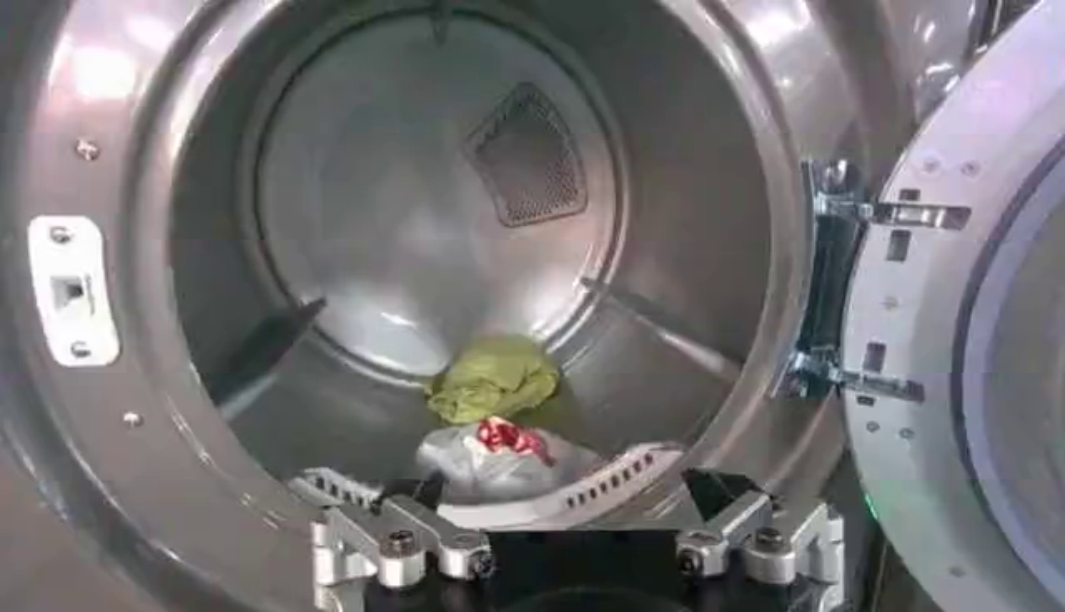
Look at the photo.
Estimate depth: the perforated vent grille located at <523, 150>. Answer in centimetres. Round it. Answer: 12 cm
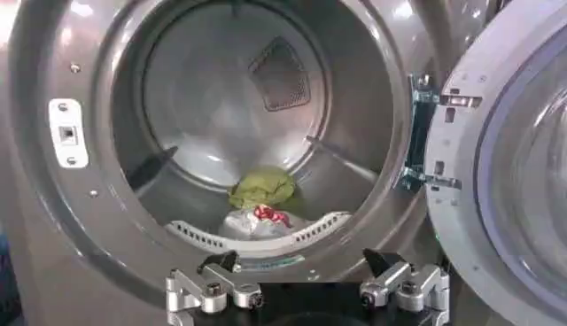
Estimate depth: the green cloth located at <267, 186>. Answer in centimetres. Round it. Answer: 12 cm
